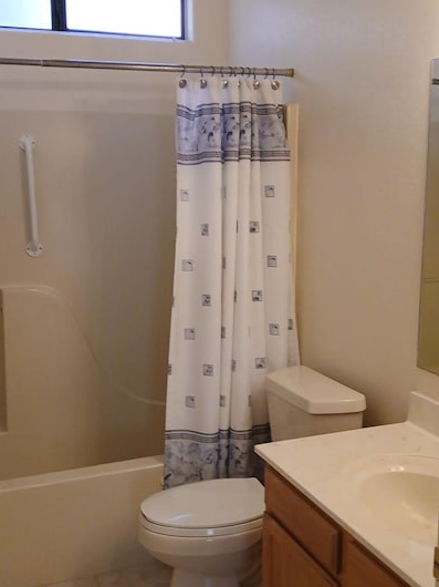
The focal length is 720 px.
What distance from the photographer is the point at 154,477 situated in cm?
281

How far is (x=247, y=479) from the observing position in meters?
2.56

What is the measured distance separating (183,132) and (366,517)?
5.19 feet

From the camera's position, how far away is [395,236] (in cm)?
219

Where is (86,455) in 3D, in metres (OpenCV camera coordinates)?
(-0.64, 0.78, 3.45)

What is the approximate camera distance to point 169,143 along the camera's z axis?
343cm

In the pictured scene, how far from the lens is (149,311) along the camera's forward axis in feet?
11.5

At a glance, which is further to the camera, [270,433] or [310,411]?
[270,433]

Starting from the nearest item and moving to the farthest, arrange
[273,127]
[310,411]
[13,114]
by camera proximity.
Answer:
[310,411], [273,127], [13,114]

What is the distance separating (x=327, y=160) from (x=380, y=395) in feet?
2.78

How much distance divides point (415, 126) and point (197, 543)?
142 centimetres

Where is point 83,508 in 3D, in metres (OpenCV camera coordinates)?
(-0.52, 0.82, 2.72)

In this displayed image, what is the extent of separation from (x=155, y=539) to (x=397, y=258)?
1.17 meters

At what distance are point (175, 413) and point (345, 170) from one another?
3.56ft

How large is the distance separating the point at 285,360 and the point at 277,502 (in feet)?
2.92

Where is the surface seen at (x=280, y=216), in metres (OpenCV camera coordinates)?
(0.23, -0.28, 2.69)

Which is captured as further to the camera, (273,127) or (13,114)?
(13,114)

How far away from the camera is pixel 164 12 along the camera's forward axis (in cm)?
341

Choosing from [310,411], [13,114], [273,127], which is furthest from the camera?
[13,114]

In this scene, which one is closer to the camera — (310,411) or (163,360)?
(310,411)

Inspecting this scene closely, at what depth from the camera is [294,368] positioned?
2661 millimetres

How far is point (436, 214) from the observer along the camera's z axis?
79.0 inches

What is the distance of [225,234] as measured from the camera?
8.70 feet
